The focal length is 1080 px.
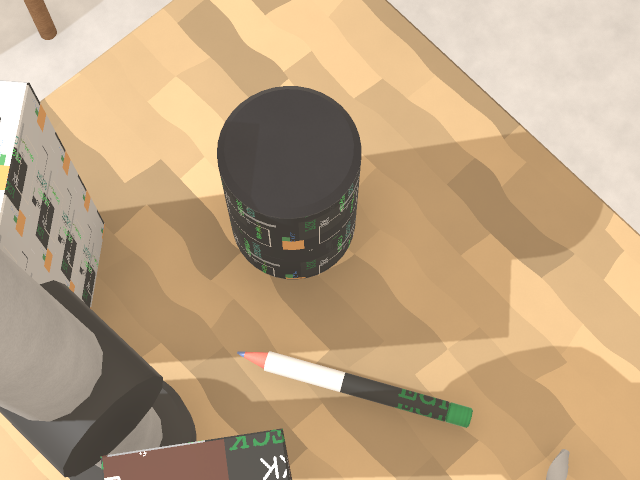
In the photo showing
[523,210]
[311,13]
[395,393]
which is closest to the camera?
[395,393]

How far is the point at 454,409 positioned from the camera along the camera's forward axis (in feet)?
1.978

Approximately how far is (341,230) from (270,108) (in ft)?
0.268

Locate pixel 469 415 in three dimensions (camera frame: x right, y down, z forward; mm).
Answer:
(83, 98, 602)

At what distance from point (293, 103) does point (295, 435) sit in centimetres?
18.8

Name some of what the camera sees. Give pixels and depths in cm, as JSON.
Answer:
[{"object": "marker", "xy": [361, 387], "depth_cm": 60.7}]

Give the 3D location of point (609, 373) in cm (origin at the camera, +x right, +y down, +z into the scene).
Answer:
(16.6, 7.7, 62.2)

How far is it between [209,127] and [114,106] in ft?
0.203

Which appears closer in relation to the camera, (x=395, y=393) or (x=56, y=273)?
(x=56, y=273)

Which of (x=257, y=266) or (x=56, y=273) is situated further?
(x=257, y=266)

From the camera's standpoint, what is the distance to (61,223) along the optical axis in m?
0.554

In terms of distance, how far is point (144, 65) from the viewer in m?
0.688

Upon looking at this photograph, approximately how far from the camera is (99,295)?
2.090ft

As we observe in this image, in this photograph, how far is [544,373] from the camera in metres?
0.622

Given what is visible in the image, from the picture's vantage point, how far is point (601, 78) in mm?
1742

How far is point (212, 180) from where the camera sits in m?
0.662

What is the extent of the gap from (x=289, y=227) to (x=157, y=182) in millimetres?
140

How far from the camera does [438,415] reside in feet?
1.980
